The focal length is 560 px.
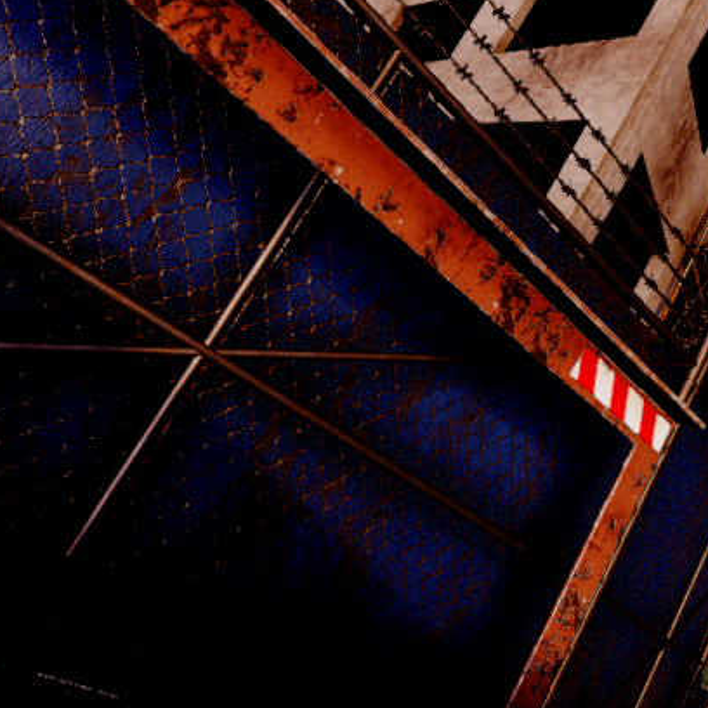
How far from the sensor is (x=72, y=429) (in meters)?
1.50

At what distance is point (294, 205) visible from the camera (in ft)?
5.32

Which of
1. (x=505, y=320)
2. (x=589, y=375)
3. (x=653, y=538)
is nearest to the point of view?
(x=505, y=320)

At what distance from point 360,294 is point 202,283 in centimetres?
52

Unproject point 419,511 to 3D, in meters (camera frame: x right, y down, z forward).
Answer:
(0.23, 0.57, 2.03)

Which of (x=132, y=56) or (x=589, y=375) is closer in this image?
(x=132, y=56)

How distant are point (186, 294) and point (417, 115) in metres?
0.99

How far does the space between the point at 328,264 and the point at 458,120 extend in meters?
0.67

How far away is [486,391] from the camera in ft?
7.07

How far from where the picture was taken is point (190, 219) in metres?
1.57

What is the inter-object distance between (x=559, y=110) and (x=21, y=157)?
9966mm

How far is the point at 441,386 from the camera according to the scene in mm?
2054

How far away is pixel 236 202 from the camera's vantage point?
64.1 inches

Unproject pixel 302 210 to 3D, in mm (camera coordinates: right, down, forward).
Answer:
(-155, -427, 1638)

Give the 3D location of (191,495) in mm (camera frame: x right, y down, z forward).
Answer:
(-491, 425, 1671)

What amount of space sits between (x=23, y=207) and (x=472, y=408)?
1604mm

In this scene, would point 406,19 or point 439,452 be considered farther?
point 406,19

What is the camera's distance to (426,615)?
82.9 inches

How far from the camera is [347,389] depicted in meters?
1.87

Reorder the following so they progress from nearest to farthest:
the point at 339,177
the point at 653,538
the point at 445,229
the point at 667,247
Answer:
the point at 339,177, the point at 445,229, the point at 653,538, the point at 667,247

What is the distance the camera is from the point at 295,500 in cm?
183

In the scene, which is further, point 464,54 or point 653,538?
point 464,54

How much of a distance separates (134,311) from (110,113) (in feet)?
1.75
